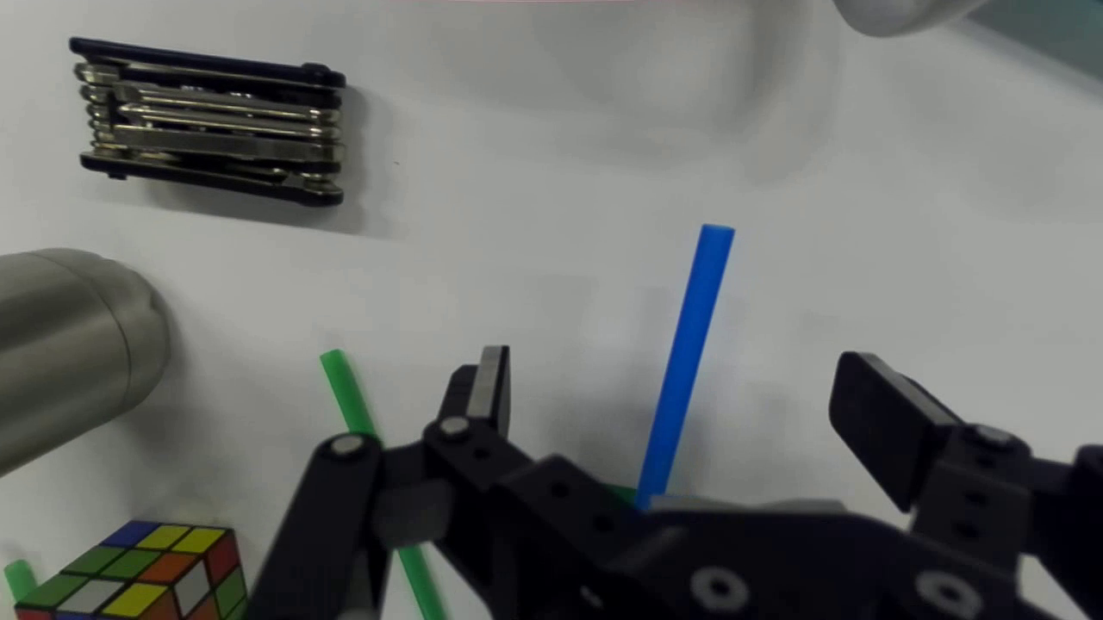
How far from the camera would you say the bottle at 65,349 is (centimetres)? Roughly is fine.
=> 20 cm
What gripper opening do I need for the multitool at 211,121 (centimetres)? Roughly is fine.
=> 4 cm
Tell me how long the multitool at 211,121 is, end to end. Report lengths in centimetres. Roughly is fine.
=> 8 cm
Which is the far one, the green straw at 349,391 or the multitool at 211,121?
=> The green straw
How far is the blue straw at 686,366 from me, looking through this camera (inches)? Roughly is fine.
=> 6 in
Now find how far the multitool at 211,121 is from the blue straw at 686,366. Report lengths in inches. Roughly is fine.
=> 6 in
